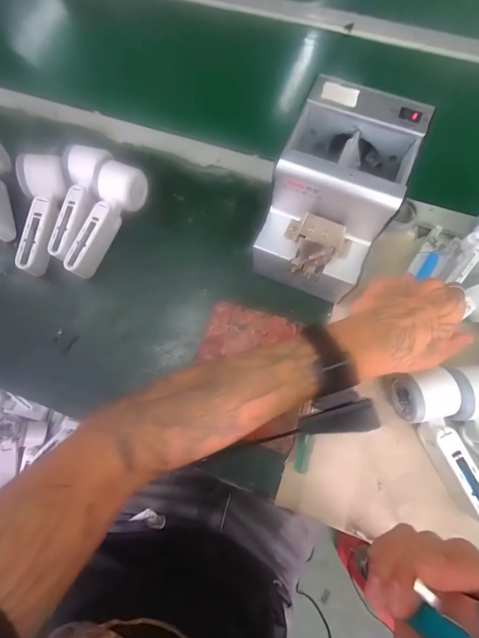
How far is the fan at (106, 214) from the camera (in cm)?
39.9
